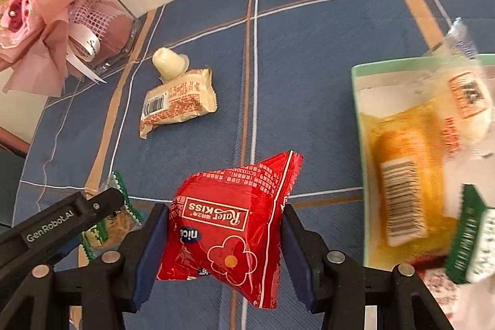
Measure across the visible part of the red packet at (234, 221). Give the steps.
Actual size: about 4.7 cm
Edges: (170, 210), (279, 230)
Size in pixels = sqrt((279 - 170)^2 + (230 - 210)^2) = 111 px
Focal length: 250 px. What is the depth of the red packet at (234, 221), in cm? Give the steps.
Depth = focal length * actual size / size in pixels = 250 * 4.7 / 111 = 10.6 cm
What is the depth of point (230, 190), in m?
0.103
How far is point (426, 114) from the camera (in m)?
0.123
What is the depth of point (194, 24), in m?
0.353
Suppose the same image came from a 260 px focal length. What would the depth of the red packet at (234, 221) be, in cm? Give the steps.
Depth = focal length * actual size / size in pixels = 260 * 4.7 / 111 = 11.0 cm
